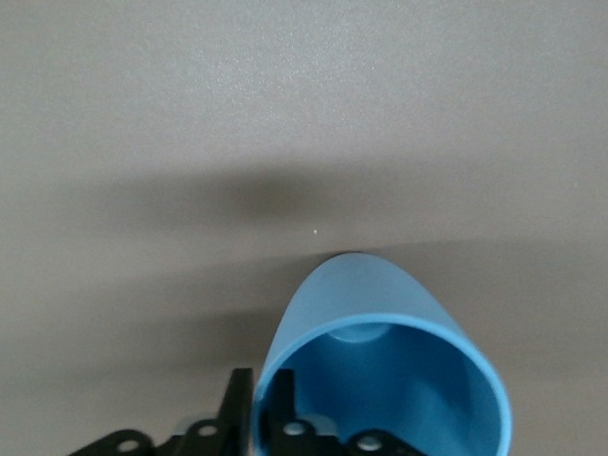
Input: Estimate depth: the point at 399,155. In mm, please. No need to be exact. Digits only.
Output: 224
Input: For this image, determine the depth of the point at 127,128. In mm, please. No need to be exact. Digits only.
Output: 215
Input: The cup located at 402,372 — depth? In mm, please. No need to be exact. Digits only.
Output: 216
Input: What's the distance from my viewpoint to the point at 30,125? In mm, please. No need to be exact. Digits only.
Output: 212
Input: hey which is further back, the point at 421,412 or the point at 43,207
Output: point at 43,207
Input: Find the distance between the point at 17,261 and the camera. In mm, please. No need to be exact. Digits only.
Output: 229
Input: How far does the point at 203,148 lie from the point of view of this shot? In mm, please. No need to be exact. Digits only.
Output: 219
